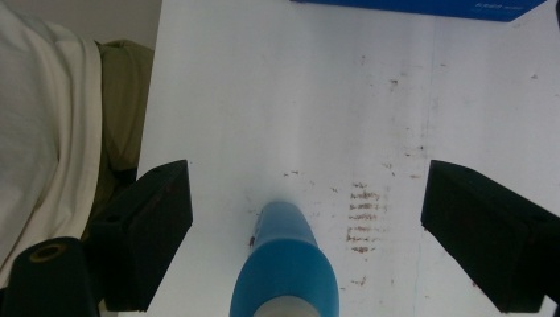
Looking through the camera, the bottle at x=284, y=263 is about 5 inches away.
In this image, the depth of pixel x=478, y=48 is roughly 12 inches.
Seen from the camera, pixel x=468, y=295 lies at a depth of 12 inches.
From the look of it, pixel x=32, y=202 is 13 inches from the camera.
The camera depth at pixel x=341, y=247 is 12 inches.
Of pixel x=340, y=270 and pixel x=466, y=209, the one nearer the lens is pixel x=466, y=209.
Pixel x=478, y=48 lies at a distance from the bottle at x=284, y=263 of about 13 inches.
The distance from the camera to pixel x=354, y=87 is 12 inches.
